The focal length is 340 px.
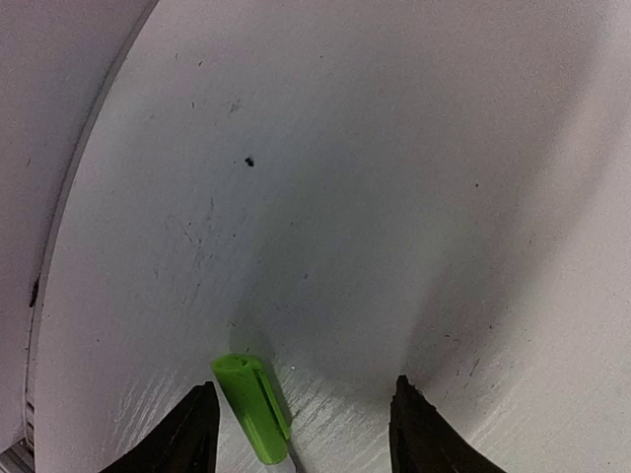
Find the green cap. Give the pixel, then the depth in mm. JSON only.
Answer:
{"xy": [250, 406], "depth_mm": 95}

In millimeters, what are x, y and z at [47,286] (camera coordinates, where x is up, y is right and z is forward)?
(-25, -114, 116)

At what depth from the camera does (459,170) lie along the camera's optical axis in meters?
0.085

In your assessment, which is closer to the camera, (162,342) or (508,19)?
(508,19)

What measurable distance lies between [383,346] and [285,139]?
0.221 ft

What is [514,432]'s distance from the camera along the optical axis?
0.094 meters

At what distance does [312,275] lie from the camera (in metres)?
0.096

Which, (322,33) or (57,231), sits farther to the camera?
(57,231)

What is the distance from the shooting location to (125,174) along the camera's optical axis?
0.101 m

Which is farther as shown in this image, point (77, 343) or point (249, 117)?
point (77, 343)

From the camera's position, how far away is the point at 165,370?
0.363 ft

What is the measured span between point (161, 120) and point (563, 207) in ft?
0.420

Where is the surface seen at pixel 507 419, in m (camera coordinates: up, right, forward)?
(-0.068, 0.072, 0.093)

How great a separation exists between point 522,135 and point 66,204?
0.159 metres

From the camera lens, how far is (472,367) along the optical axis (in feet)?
0.304

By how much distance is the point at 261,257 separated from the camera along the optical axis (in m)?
0.098

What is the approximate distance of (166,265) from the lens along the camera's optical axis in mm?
104

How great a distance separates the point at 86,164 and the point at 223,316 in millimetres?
75
